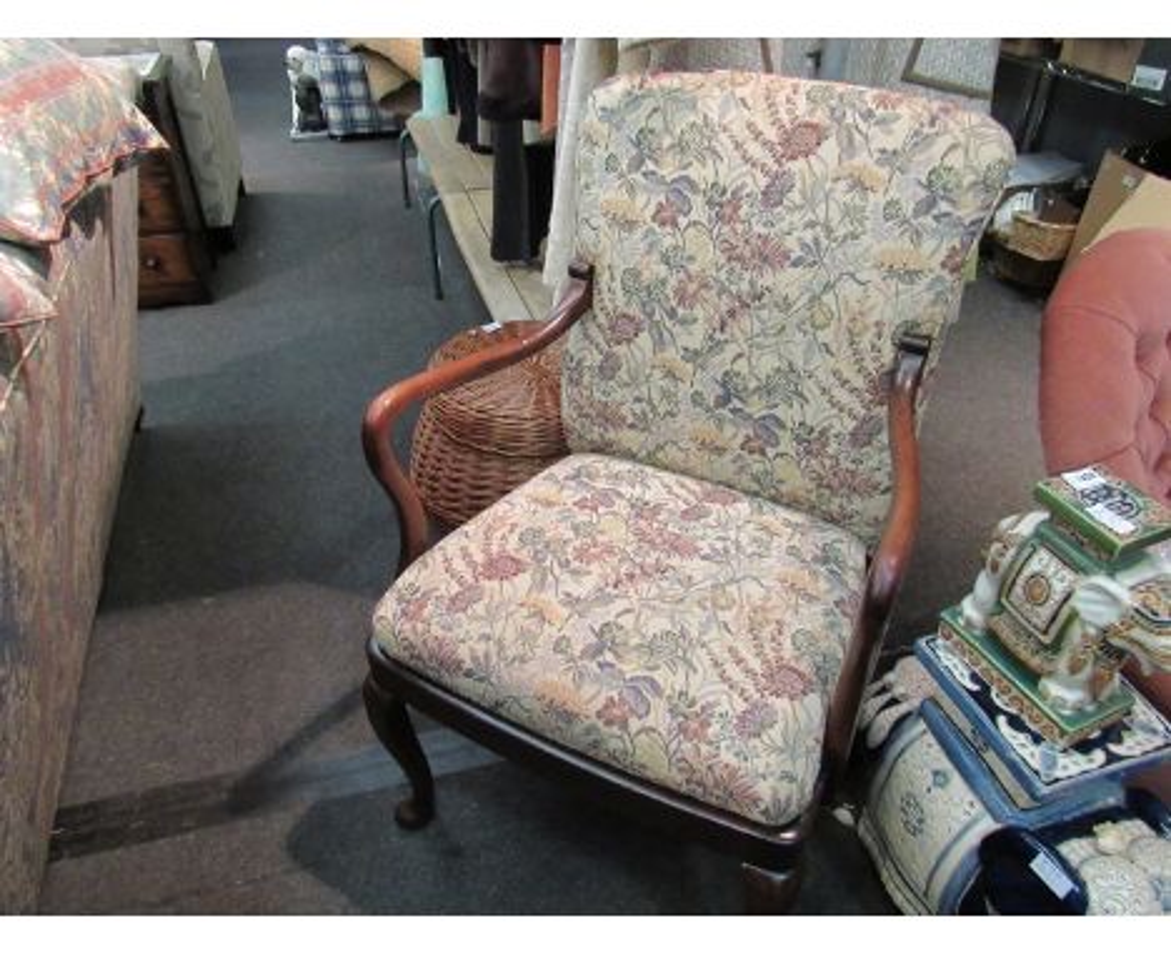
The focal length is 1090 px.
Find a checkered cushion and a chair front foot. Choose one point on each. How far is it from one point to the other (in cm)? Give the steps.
Checkered cushion: pixel (349, 93), depth ≈ 407.0 cm
Chair front foot: pixel (404, 754), depth ≈ 143.1 cm
Difference in the image plane ≈ 190.3 cm
Depth difference = 407.0 − 143.1 = 263.9 cm
Total distance = √(difference in the image plane² + depth difference²) = √(190.3² + 263.9²) = 325.4 cm
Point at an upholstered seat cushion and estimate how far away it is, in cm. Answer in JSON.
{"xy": [641, 626], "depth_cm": 124.5}
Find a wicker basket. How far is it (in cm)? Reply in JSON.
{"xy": [486, 429], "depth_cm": 179.2}
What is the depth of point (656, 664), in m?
1.212
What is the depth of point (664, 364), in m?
1.421
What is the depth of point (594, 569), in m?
1.309
